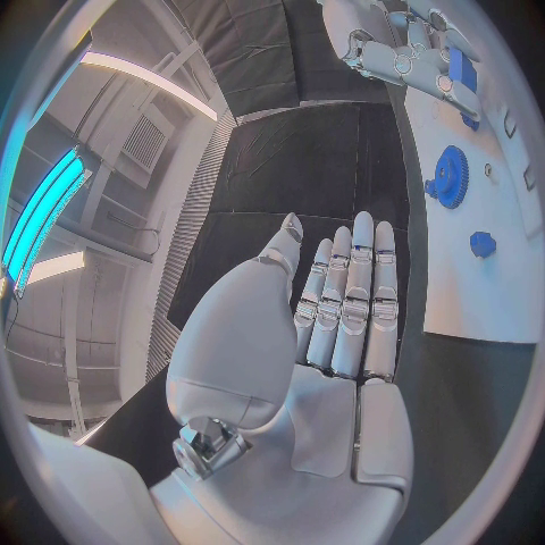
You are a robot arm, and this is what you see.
Q1. In this image, which is closer: the surface at (175,237) or the surface at (340,126)?
A1. the surface at (340,126)

Q2. Is the surface at (158,335) more remote from the camera than the surface at (281,169)?
A2. yes

Q3. For the log: distance between the surface at (158,335) and the surface at (175,237)? Round it.
A3. approx. 0.8 m

Q4. what depth is the surface at (151,355) at
Round it.
A4. approx. 1.2 m

Q5. If I'm looking through this camera, how far away is the surface at (201,237)? Round it.
A5. approx. 1.1 m

